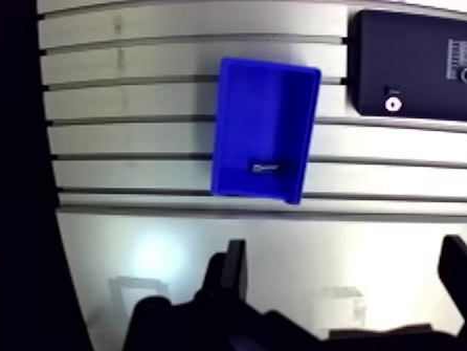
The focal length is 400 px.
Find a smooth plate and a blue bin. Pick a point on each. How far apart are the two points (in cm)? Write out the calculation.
Smooth plate: pixel (356, 246), depth ≈ 54.3 cm
Blue bin: pixel (257, 109), depth ≈ 47.6 cm
Offset in the image plane ≈ 21.8 cm
Depth offset = 54.3 - 47.6 = 6.7 cm
Total distance = sqrt(offset in the image plane^2 + depth offset^2) = sqrt(21.8^2 + 6.7^2) = 22.8 cm
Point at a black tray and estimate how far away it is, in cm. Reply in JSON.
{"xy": [414, 46], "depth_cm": 43.7}
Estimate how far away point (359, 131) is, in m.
0.49
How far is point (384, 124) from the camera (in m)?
0.48
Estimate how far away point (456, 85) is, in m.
0.45
